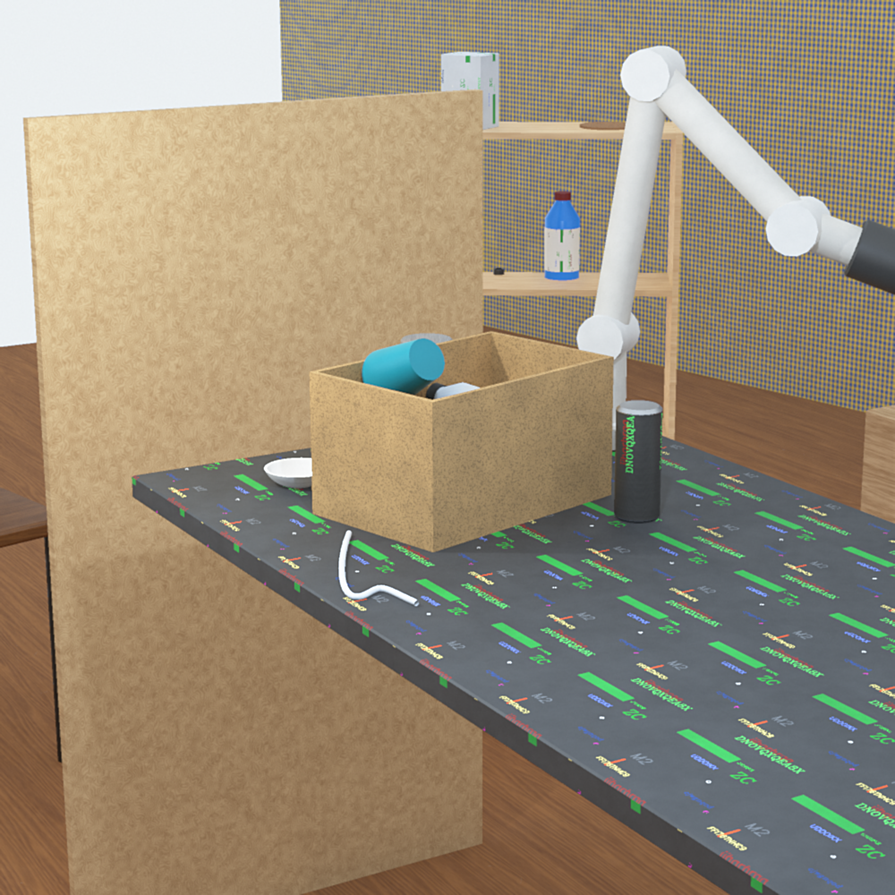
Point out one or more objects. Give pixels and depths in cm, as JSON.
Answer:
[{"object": "can", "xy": [638, 461], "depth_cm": 225.5}]

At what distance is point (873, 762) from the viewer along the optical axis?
1656 mm

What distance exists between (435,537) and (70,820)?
38.07 inches

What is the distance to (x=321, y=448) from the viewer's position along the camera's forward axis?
2.285 m

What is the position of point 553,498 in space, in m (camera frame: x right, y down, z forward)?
(0.123, 0.060, 2.312)

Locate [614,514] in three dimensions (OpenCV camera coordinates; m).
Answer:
(0.193, 0.077, 2.296)

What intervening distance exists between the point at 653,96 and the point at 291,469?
0.637m

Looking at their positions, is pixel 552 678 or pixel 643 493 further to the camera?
pixel 643 493

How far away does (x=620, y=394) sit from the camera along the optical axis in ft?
8.416

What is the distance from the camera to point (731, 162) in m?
2.382

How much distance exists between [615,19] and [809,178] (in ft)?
2.988

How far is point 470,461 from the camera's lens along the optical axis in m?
2.198

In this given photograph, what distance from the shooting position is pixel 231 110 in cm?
273.4

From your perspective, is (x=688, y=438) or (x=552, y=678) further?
(x=688, y=438)

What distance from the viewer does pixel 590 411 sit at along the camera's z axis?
2.329 meters

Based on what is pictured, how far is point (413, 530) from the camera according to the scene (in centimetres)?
219.9

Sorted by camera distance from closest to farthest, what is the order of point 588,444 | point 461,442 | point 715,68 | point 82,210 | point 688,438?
point 461,442 < point 588,444 < point 82,210 < point 688,438 < point 715,68

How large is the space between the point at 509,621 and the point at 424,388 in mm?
499
